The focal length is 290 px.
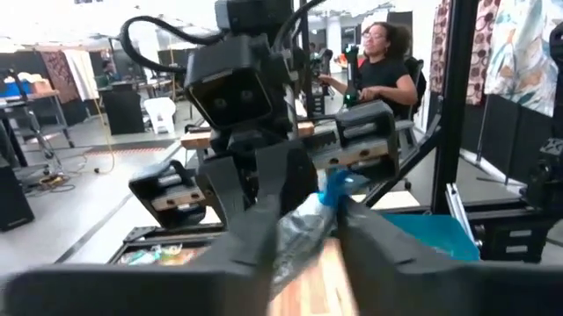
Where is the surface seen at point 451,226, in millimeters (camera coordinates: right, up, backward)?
(330, -131, -553)

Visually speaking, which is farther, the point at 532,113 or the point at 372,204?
the point at 532,113

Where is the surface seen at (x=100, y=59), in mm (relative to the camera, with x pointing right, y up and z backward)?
(-3313, 1839, -5114)

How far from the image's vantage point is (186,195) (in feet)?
0.671

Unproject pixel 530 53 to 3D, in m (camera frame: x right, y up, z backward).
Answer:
(1.829, 0.797, -2.090)

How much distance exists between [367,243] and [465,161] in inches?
142.35

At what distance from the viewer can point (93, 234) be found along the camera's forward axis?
237.5cm

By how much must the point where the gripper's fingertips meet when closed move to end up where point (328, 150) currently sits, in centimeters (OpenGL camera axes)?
(2.0, 2.6, -7.9)

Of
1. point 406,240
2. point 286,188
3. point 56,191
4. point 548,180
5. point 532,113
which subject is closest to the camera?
point 406,240

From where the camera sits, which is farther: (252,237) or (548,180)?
(548,180)

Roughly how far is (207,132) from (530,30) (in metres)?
2.449

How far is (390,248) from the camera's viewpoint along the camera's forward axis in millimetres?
66

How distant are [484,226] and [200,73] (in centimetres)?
71.4

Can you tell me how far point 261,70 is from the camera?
172 mm

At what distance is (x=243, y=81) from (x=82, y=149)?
18.331ft

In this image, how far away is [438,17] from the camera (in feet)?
10.919

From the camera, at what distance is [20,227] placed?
2586 millimetres

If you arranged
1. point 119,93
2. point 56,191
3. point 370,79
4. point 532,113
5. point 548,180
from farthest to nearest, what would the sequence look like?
point 119,93 > point 56,191 > point 532,113 > point 370,79 > point 548,180

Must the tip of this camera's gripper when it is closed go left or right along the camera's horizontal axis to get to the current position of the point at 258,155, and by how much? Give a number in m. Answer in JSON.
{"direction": "left", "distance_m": 0.025}

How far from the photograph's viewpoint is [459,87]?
53.4 centimetres

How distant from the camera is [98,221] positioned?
2572mm

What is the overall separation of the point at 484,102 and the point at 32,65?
623.2 centimetres

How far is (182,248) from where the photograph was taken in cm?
65.7

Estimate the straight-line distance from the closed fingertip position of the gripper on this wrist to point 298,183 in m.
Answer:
0.063

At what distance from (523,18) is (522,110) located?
2.269 feet

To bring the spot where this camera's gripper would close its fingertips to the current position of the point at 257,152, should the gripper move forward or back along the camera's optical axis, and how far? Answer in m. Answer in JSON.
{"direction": "forward", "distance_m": 0.064}
